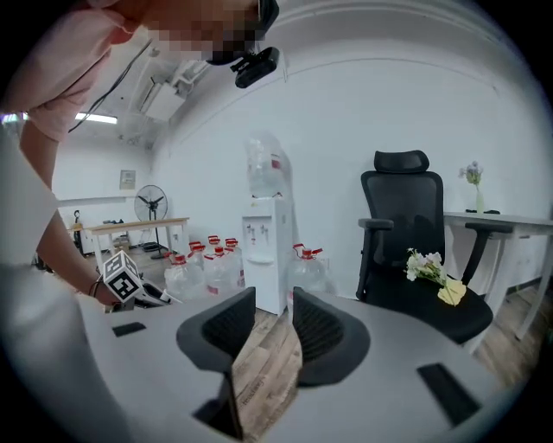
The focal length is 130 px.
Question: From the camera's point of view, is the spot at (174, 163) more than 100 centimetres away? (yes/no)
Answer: yes

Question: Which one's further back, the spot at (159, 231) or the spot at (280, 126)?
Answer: spot at (159, 231)

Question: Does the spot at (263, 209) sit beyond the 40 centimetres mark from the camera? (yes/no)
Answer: yes

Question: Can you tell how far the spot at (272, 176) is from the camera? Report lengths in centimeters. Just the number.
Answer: 85.2

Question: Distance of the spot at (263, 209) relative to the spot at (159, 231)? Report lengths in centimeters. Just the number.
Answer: 331.5

